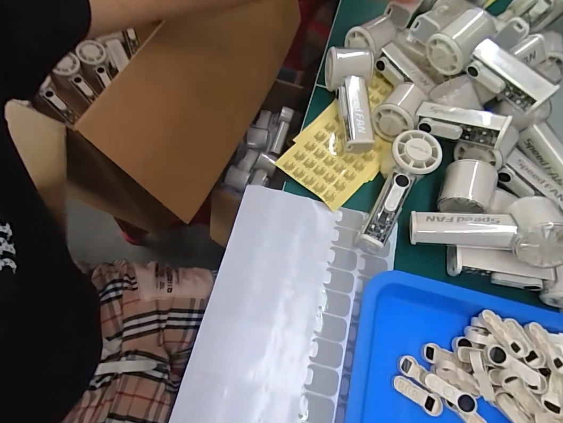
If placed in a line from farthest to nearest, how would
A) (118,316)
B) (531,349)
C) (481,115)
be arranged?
(118,316), (481,115), (531,349)

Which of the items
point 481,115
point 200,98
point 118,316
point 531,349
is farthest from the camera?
point 118,316

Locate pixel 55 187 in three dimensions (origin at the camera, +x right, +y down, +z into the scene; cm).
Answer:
(-25.4, -2.7, 35.9)

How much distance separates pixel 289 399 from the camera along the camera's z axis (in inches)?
12.45

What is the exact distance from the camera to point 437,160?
369 millimetres

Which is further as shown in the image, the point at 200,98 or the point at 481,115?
the point at 200,98

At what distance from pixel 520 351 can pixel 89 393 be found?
1.705 ft

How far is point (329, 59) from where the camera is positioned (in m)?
0.456

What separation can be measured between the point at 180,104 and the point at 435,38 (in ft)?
1.112

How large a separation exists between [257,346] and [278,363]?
27mm

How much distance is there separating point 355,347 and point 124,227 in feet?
3.257

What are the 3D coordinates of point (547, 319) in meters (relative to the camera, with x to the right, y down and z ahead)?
(0.281, 0.114, 0.336)

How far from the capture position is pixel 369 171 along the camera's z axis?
42.5cm

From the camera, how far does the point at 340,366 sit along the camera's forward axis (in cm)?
33.2

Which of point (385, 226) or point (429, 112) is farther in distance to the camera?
point (429, 112)

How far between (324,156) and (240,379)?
286mm

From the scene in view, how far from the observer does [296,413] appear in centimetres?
31.2

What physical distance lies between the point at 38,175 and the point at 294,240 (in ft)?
0.953

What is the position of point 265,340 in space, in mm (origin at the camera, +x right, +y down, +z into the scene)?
(-17, 137, 339)

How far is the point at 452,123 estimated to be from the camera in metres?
0.386

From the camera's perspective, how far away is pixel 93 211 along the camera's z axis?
1072 mm

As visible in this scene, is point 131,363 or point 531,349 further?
point 131,363

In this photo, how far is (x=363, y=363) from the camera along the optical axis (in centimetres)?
33.0
